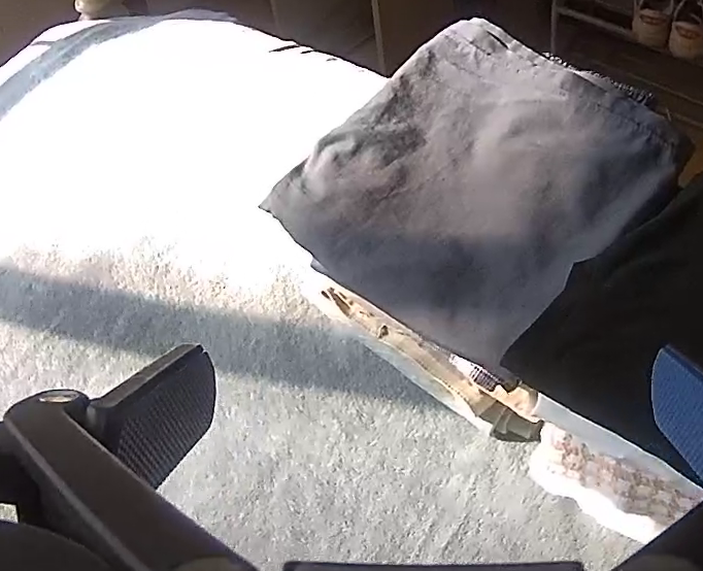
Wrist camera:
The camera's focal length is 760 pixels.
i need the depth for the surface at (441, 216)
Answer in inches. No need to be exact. Roughly 21 inches
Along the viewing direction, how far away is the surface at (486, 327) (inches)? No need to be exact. Roughly 19 inches
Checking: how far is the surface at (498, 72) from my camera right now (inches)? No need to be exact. Roughly 23 inches
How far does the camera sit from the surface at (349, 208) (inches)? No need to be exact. Roughly 22 inches
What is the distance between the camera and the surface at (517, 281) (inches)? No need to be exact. Roughly 19 inches
